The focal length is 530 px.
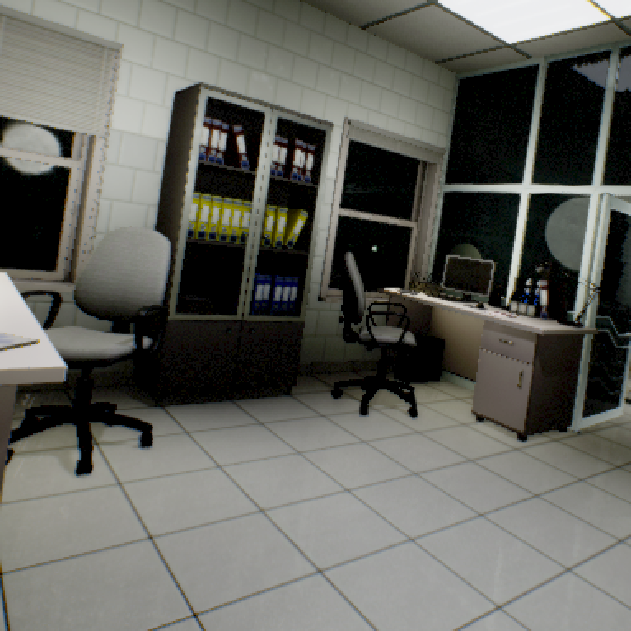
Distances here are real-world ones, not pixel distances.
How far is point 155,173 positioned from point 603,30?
12.2 feet

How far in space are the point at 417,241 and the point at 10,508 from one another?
14.0 ft

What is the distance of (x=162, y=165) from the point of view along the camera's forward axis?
13.2 feet

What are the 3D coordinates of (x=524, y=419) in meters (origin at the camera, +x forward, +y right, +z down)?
(3.88, 1.56, 0.75)

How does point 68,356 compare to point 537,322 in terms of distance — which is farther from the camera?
point 537,322

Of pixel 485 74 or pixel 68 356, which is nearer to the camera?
pixel 68 356

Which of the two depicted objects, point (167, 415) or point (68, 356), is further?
point (167, 415)

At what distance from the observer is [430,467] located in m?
3.35

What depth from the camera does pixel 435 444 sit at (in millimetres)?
3732

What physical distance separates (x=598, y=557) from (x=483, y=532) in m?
0.54

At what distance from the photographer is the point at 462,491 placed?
3064mm

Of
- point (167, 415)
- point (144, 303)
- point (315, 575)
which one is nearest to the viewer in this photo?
point (315, 575)

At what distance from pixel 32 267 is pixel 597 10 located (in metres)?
4.47

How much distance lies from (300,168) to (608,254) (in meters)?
2.71

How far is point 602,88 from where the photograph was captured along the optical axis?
4.01 m

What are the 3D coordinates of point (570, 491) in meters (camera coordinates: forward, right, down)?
(3.19, 1.55, 1.05)

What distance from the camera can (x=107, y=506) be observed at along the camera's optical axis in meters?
2.63

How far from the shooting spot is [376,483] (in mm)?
3071

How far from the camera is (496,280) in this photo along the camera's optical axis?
4980mm

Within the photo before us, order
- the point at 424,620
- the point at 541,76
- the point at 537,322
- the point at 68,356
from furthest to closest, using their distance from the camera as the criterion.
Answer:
the point at 541,76
the point at 537,322
the point at 68,356
the point at 424,620

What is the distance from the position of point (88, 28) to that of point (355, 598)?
12.3 ft

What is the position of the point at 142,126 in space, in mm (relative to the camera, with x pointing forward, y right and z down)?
(3896, -1248, -1408)

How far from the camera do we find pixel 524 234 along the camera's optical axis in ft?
15.4
